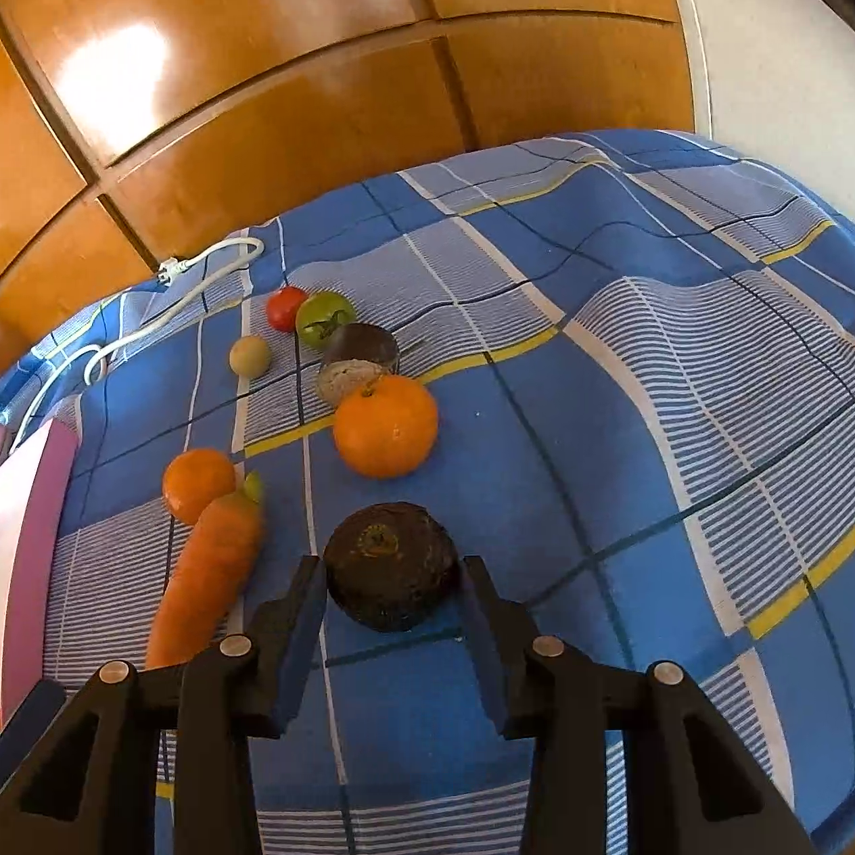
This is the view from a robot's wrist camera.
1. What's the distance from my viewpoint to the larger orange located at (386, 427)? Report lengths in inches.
Somewhere near 5.8 inches.
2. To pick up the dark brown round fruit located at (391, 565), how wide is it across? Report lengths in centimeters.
3.9 centimeters wide.
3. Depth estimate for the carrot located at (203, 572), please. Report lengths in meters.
The camera is 0.136 meters from the carrot located at (203, 572).
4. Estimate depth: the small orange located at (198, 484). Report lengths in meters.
I'd estimate 0.161 meters.
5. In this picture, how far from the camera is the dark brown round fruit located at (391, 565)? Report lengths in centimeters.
Depth: 11.3 centimeters.
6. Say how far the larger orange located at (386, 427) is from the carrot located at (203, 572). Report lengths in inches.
The distance is about 3.3 inches.
